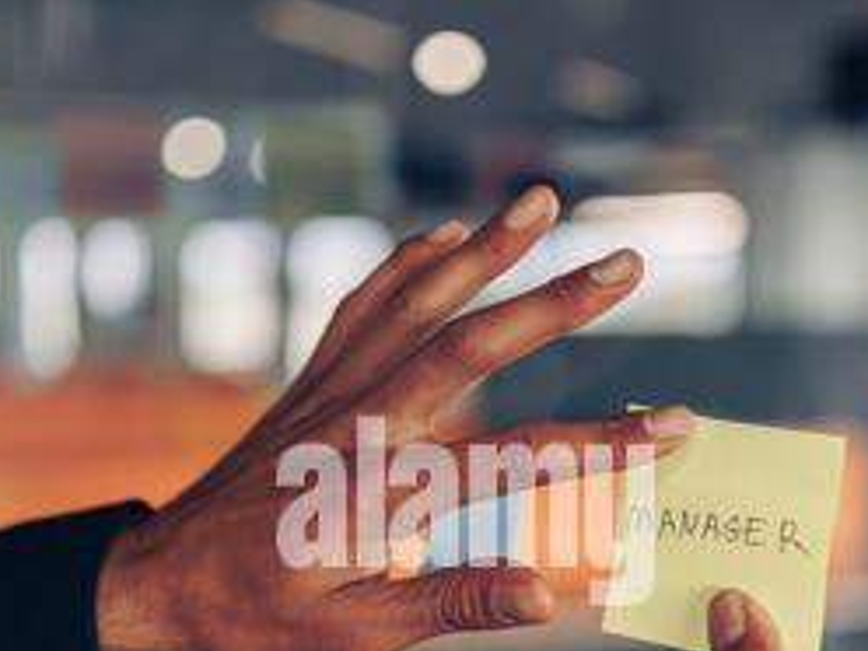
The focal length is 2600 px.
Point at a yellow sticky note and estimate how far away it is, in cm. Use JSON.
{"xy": [729, 537], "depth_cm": 76.7}
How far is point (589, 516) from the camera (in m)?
0.809
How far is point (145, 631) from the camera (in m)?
0.886
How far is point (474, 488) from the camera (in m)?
0.813
